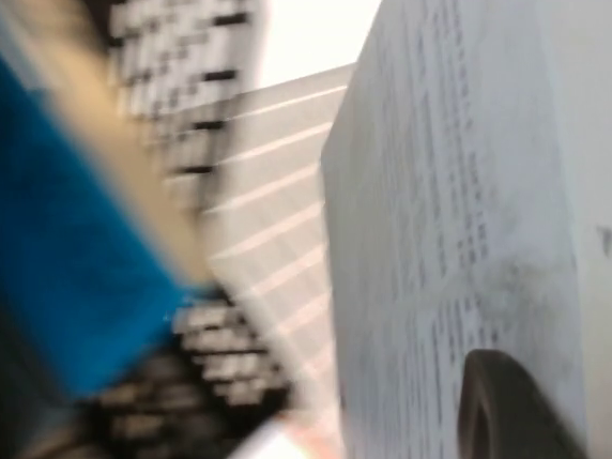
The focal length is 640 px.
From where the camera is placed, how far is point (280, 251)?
2.158ft

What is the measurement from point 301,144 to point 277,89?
89 mm

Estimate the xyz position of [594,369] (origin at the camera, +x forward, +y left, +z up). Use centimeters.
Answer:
(8.5, -3.7, -1.8)

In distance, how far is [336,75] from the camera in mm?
736

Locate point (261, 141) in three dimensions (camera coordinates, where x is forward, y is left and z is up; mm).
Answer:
(732, 50, 100)

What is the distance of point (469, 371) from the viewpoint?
0.109 metres

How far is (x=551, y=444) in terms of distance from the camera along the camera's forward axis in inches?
3.13

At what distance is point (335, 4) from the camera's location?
0.635 meters

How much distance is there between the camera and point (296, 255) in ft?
2.193

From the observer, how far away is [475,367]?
0.105 metres

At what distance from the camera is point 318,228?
0.710 m

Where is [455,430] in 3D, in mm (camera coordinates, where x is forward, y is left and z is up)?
(130, -30, -40)

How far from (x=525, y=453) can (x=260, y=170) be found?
0.643 metres

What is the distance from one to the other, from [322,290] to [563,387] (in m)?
0.572

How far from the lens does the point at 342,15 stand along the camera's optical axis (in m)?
0.654
